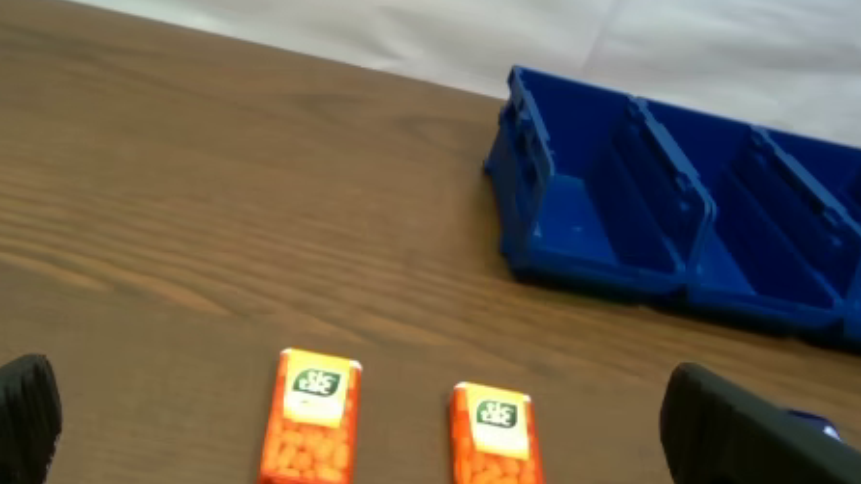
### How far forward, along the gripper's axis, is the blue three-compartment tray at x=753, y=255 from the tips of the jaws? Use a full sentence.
For the fingertips to be even with the blue three-compartment tray at x=753, y=255, the arm must advance 12.1 in.

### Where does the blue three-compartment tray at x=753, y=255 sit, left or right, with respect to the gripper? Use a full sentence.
The blue three-compartment tray at x=753, y=255 lies to the gripper's right.

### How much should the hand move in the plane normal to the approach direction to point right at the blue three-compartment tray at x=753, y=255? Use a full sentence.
To center the blue three-compartment tray at x=753, y=255 on the tool axis, the gripper moves 10.4 in right and 6.8 in down.

